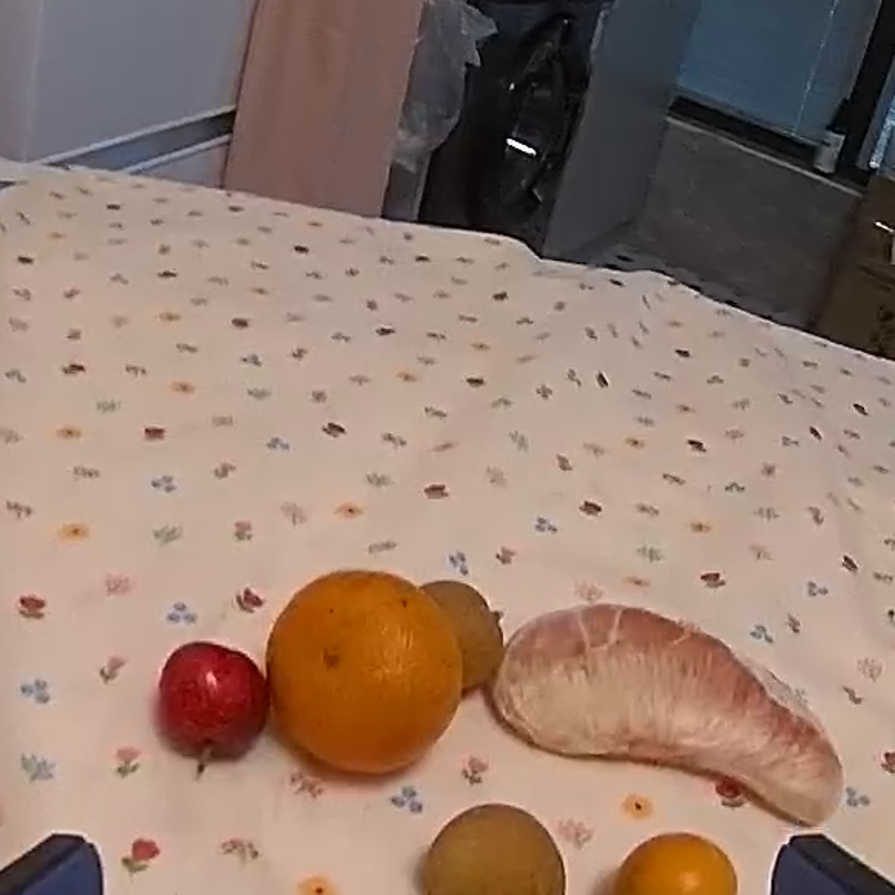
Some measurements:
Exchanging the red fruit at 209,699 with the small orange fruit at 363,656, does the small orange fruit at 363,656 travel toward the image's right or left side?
left
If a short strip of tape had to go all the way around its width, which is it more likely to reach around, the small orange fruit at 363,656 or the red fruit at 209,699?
the red fruit
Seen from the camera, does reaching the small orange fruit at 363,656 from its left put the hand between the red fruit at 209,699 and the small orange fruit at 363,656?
yes
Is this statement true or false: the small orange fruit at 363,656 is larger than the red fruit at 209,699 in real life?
true
